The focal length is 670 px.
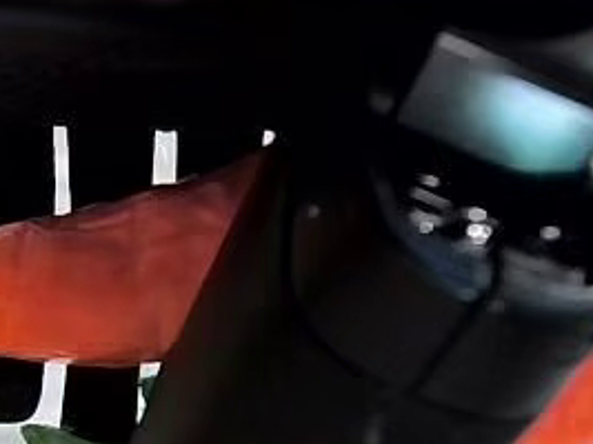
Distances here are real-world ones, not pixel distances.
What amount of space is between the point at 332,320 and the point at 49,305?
0.197 feet

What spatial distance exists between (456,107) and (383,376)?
2.3 cm

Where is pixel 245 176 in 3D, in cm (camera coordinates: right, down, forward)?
(-0.7, -0.6, 9.4)

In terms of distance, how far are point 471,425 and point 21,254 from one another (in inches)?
2.89

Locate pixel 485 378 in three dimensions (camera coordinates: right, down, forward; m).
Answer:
(0.015, 0.012, 0.055)

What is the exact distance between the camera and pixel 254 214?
0.062 m

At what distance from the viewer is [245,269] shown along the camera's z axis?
6.0 cm

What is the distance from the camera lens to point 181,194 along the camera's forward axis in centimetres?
9.8

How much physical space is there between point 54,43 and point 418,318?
0.121 ft

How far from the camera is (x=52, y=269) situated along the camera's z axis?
0.099 m

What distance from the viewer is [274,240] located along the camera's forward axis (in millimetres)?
58

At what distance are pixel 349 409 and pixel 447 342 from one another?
0.034ft

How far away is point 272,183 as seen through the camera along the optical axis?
61mm

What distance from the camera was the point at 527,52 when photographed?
0.195 ft

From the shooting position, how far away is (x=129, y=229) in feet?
0.323

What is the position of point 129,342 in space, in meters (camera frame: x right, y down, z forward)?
(-0.025, 0.018, 0.097)

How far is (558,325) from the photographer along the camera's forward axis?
0.177ft
